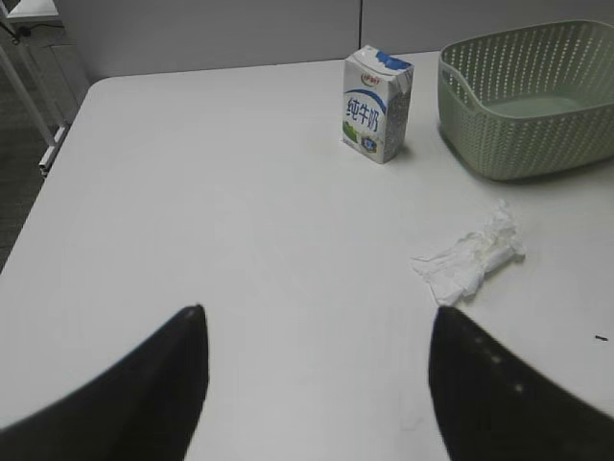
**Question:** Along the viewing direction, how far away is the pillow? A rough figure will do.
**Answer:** I can't tell, because I don't see any pillow.

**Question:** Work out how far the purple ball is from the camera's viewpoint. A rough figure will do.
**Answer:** I'd need a view that shows the purple ball, and this one doesn't.

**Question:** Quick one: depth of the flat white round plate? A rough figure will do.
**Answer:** I can't spot any flat white round plate.

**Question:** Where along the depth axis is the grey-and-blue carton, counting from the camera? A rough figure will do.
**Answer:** About 18 in.

